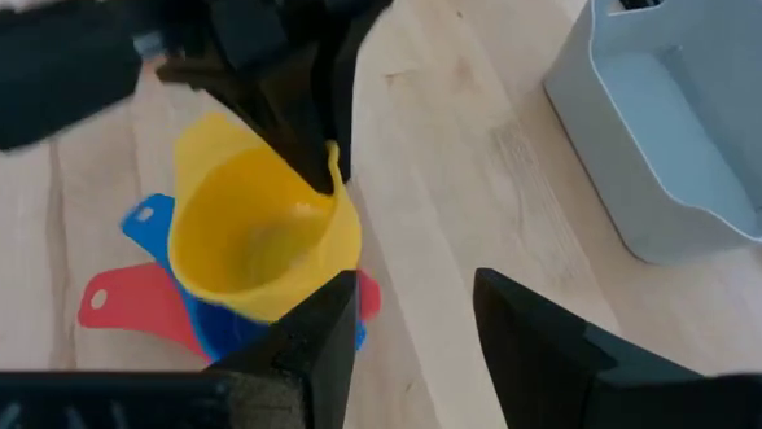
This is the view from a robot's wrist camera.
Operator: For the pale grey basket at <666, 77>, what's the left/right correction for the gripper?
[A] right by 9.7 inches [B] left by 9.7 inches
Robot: A
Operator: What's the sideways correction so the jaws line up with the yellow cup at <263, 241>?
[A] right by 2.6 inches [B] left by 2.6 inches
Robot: B
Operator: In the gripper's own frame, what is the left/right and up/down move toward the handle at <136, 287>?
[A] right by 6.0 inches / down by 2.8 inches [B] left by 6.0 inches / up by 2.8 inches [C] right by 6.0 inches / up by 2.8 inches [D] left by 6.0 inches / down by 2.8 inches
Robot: D
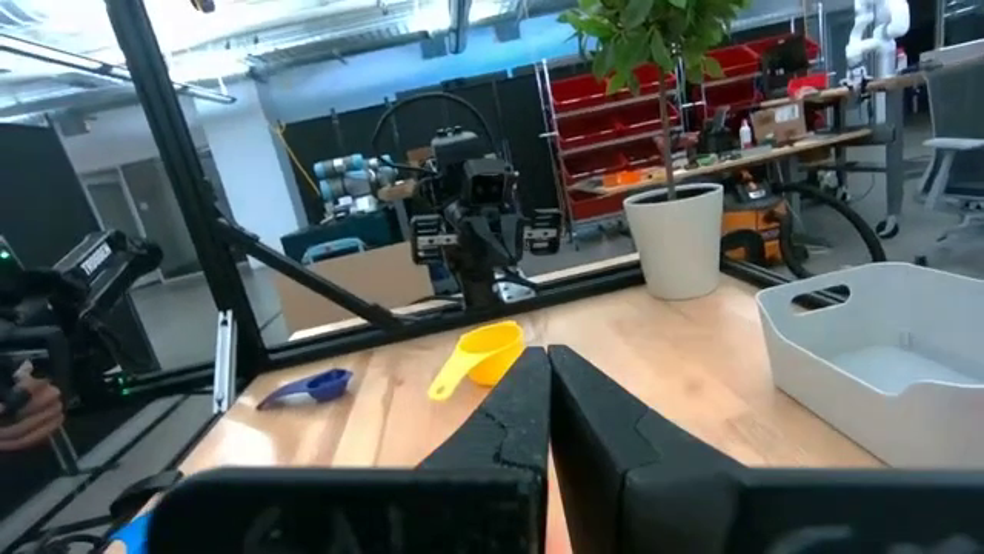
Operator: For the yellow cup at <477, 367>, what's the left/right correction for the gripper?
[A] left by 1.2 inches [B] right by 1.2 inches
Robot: A
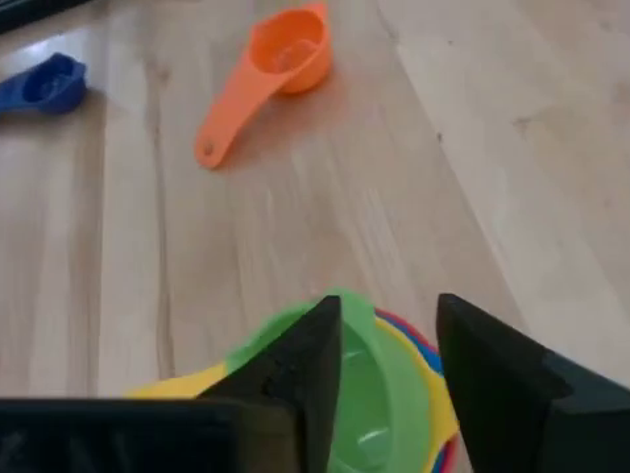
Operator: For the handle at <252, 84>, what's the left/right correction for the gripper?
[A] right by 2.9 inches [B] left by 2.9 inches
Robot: B
